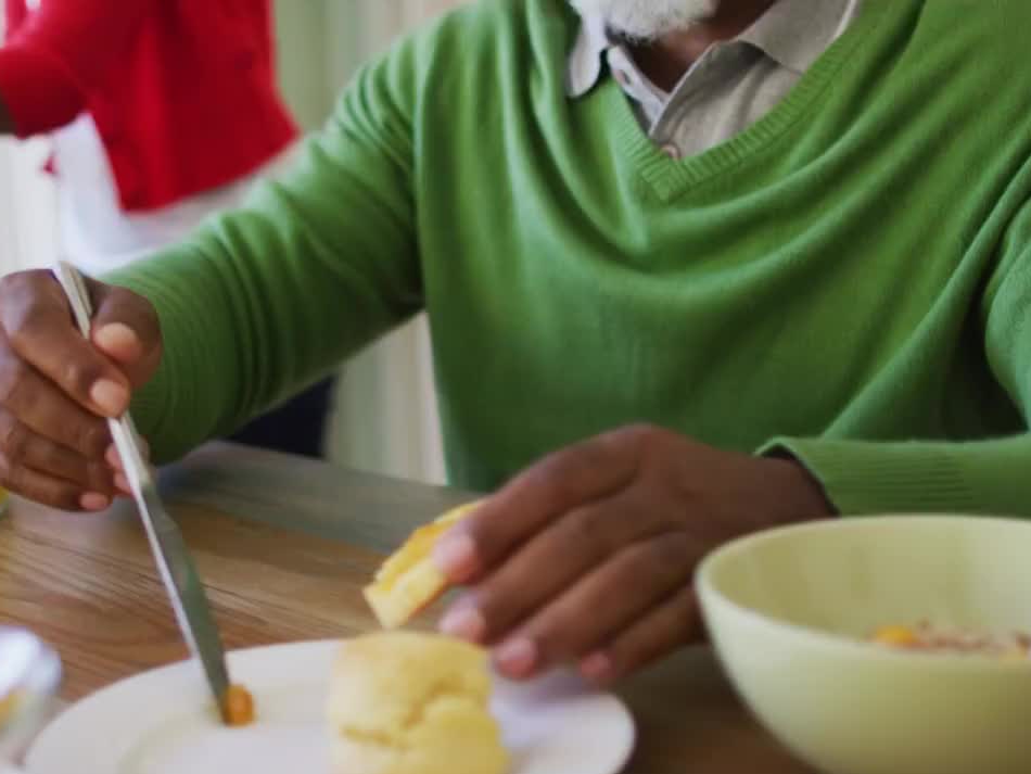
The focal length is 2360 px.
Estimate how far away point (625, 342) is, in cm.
143.5
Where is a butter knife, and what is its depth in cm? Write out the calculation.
Pixel: (161, 525)
Endpoints: (63, 264), (223, 717)
Span in pixels = sqrt((223 - 63)^2 + (717 - 264)^2) = 480 px
True span: about 21.0 cm
Distance = focal length * true span / span in pixels = 2360 * 21.0 / 480 = 103.2 cm
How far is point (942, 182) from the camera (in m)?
1.333
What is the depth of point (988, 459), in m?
1.071
